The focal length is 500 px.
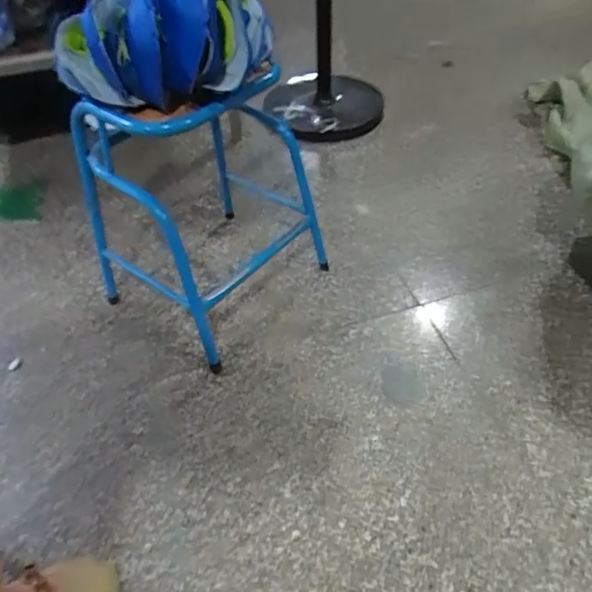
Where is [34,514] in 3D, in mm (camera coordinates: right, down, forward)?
(-452, 376, 859)

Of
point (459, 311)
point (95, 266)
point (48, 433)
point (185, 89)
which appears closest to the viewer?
point (185, 89)

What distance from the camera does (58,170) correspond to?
1.682m

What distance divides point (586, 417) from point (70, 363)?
104.0 cm

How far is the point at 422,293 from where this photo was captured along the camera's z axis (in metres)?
1.177

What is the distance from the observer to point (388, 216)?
1412mm

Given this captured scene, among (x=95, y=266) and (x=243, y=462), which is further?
(x=95, y=266)

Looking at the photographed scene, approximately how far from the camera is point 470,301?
3.770ft

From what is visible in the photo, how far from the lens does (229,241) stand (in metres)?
1.289

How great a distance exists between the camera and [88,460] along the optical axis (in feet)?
3.032

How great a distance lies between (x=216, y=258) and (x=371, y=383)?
528 mm

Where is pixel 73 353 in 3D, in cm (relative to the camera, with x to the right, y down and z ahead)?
(-48.4, 12.5, 108.2)

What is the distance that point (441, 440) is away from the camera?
91.6 cm

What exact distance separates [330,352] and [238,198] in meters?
0.625

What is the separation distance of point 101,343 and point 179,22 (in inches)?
27.27

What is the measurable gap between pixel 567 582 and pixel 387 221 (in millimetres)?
928

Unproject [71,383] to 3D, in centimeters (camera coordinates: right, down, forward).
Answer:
(-46.6, 18.1, 103.3)

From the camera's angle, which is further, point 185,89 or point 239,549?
point 239,549

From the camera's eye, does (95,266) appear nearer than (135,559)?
No

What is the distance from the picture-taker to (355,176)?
59.72 inches

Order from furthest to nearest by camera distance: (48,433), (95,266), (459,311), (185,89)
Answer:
(95,266) > (459,311) > (48,433) > (185,89)

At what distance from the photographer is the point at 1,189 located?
1.623m

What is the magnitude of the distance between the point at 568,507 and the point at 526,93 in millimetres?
1320
